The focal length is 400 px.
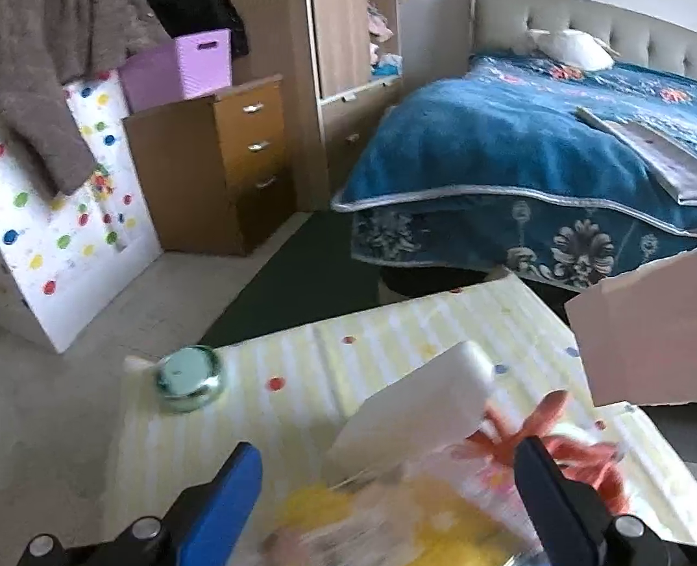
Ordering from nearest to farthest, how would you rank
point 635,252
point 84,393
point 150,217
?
point 635,252 → point 84,393 → point 150,217

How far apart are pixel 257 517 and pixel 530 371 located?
0.255m

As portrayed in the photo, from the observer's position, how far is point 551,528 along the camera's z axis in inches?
2.61

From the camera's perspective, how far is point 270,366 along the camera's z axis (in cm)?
36.0

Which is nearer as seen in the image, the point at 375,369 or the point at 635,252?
the point at 375,369

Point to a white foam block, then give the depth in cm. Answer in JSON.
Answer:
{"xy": [421, 409], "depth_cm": 20.0}

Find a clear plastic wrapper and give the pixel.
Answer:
(343, 565)

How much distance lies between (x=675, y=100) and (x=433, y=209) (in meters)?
1.827

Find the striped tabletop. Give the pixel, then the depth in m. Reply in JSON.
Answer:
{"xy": [408, 325], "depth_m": 0.387}

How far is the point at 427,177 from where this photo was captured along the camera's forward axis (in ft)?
1.495

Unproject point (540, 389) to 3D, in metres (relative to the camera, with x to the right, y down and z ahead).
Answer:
(0.162, 0.087, 0.301)

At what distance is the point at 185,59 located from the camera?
1.076 m

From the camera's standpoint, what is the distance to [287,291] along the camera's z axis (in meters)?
1.220

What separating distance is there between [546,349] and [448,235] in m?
0.253

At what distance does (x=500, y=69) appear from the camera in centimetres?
146.4

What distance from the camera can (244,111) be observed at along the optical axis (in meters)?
1.236

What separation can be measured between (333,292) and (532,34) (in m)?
1.701

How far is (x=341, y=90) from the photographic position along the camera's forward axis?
1.571 meters

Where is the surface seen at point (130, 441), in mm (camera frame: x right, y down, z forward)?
(-200, 133, 300)

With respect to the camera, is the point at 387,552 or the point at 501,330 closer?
the point at 387,552
